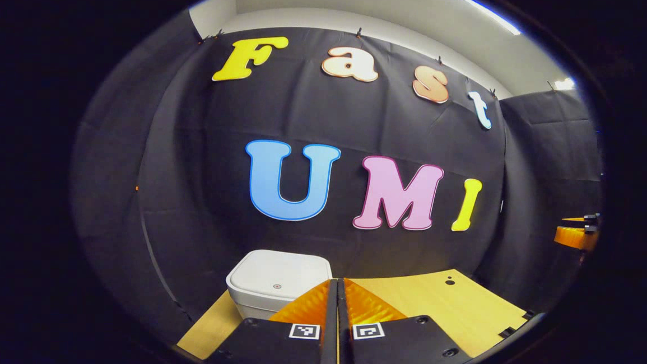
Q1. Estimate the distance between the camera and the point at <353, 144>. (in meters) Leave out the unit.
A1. 0.640

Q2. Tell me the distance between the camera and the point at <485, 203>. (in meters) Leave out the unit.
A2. 0.662

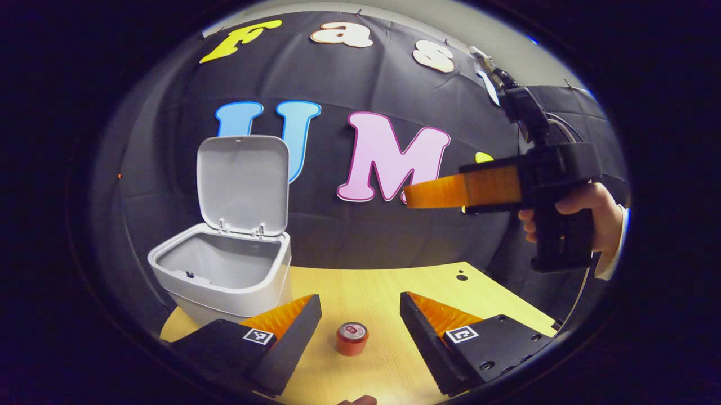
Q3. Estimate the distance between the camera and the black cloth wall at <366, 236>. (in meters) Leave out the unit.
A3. 0.636

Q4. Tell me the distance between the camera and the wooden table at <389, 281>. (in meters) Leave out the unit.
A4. 0.631

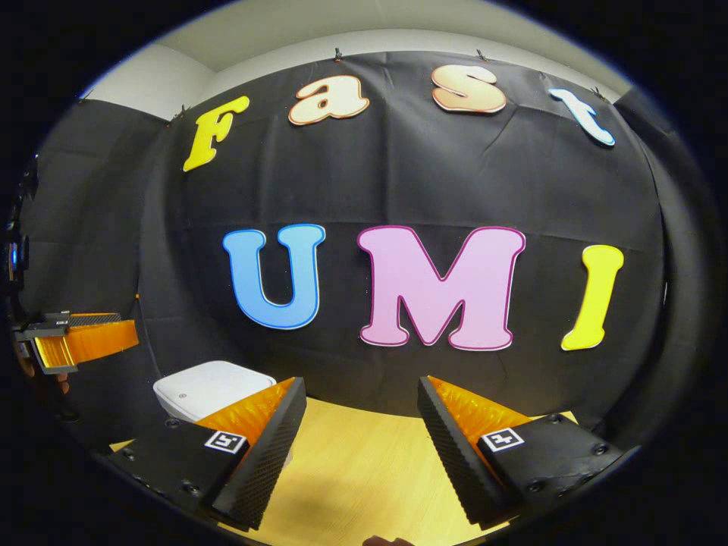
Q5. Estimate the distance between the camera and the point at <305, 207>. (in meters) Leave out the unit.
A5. 0.570

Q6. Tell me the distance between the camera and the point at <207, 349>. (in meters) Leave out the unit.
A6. 0.748

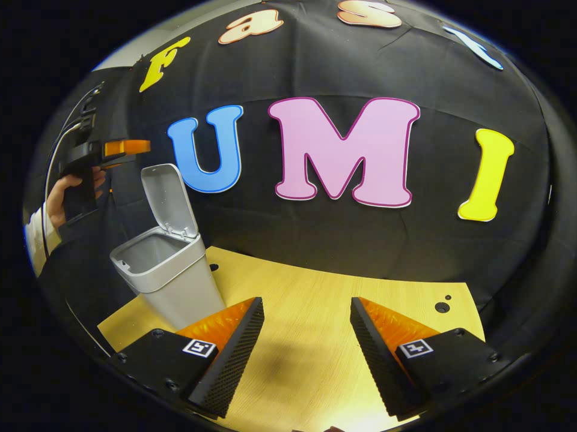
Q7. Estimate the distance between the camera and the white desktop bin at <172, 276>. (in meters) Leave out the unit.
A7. 0.312

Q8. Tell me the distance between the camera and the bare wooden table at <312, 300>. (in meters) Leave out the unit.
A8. 0.525

